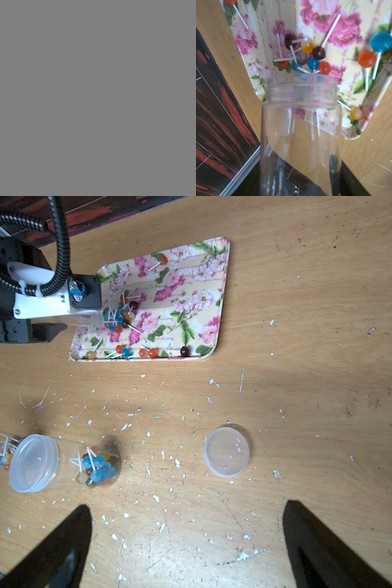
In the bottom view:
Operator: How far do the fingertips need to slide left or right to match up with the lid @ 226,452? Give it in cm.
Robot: right by 5 cm
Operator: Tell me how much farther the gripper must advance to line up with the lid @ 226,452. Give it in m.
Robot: 0.14 m
